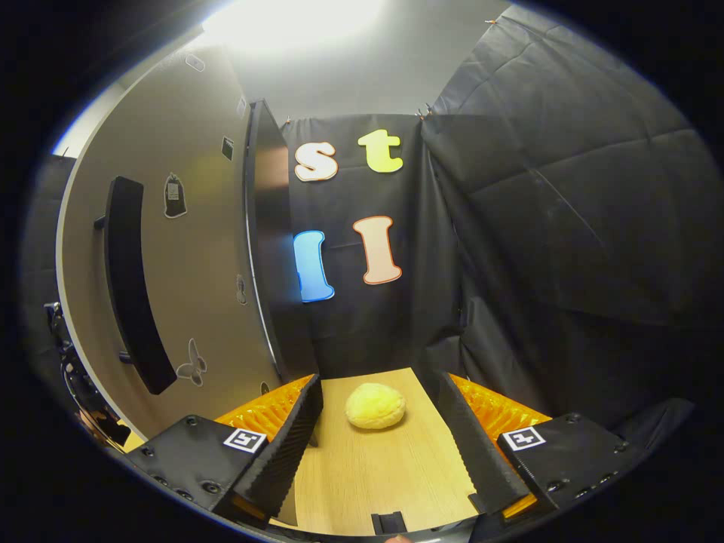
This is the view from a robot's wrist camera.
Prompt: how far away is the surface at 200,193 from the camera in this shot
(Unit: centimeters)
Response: 22.9 centimeters

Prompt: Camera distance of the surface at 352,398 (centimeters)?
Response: 56.8 centimeters

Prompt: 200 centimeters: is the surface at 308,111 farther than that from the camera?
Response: no

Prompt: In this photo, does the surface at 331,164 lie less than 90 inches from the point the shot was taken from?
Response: yes

